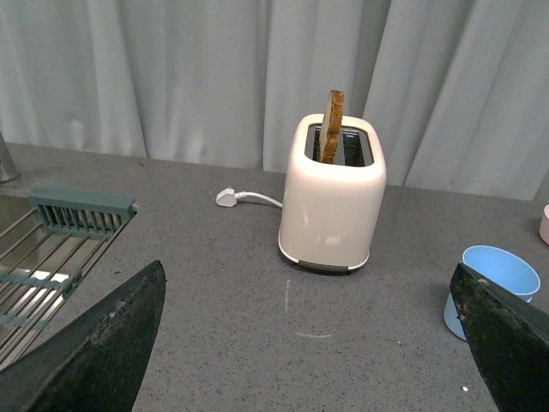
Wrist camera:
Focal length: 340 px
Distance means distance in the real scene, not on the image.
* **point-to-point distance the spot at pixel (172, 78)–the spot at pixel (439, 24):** 0.492 meters.
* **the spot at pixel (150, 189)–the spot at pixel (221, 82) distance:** 0.252 meters.
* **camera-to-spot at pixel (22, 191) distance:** 0.654 meters.
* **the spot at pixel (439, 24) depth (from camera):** 0.559 meters.
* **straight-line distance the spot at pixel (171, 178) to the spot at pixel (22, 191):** 0.280 meters.
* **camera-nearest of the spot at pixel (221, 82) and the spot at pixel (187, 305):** The spot at pixel (187, 305).
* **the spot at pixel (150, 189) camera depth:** 0.678 meters.
